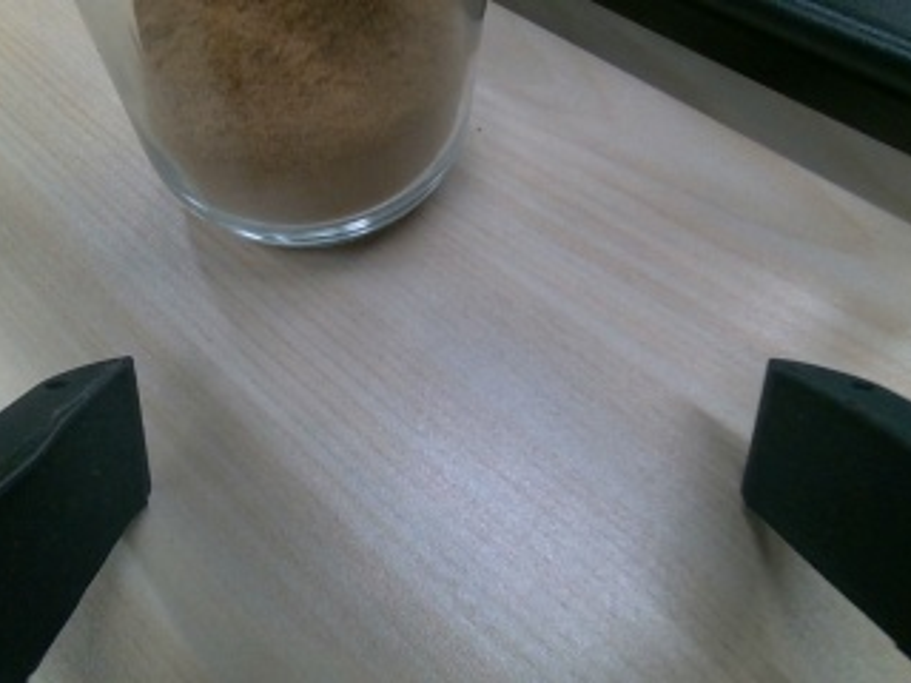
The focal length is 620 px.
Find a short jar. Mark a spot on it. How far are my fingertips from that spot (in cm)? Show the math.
Where the fingertips would meet: pixel (437, 388), depth ~ 11.2 cm
Short jar: pixel (306, 98), depth ~ 11.6 cm
Forward = object depth - fingertip depth = 11.6 - 11.2 = 0.4 cm
Right of the fingertips ~ -2.4 cm
Down from the fingertips ~ -5.5 cm
Straight-line distance = sqrt(forward**2 + right**2 + down**2) = sqrt(0.4**2 + (-2.4)**2 + (-5.5)**2) = 6.0 cm
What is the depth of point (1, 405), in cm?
14.2
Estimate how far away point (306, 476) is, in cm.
13.5
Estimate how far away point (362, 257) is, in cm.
15.9
